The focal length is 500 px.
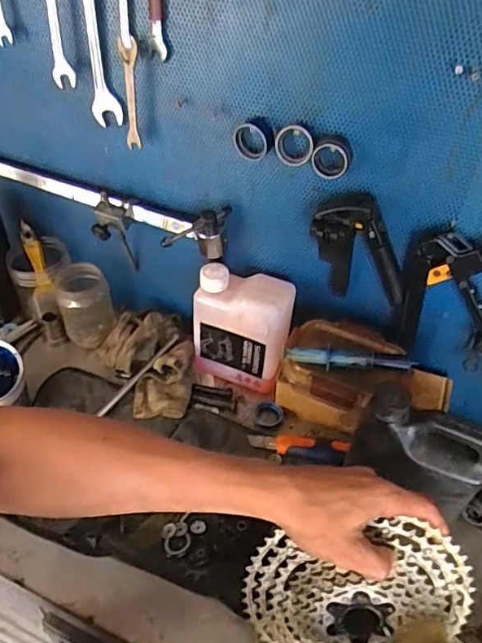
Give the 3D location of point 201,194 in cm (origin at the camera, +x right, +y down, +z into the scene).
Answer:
(-4.9, -15.7, 62.8)

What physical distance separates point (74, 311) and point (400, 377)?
44.8 centimetres

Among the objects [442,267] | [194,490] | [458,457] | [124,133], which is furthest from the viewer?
[124,133]

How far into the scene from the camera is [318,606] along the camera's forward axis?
0.428 metres

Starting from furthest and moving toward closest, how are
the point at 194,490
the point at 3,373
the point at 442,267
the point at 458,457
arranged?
the point at 3,373 > the point at 442,267 > the point at 458,457 > the point at 194,490

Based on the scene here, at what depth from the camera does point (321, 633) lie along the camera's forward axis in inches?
17.36

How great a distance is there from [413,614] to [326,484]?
0.148 meters

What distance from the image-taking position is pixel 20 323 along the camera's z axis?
0.787 m

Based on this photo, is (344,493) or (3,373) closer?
(344,493)

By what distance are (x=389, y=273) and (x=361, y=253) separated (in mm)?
40

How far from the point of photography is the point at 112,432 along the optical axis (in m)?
0.387

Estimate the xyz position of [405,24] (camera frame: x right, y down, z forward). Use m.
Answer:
(0.144, -0.259, 0.442)

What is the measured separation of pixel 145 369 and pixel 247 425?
0.536 feet

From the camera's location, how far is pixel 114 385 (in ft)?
2.392

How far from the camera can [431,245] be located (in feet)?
1.749

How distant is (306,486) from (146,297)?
1.524ft

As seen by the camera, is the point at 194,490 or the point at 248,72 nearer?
the point at 194,490

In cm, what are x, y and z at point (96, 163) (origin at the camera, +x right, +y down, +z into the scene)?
(-19.0, -20.8, 66.3)

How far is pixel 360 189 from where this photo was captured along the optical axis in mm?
538

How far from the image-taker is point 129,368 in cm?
72.3

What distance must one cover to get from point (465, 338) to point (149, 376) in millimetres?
416

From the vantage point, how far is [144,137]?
60.9 cm

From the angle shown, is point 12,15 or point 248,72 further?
point 12,15
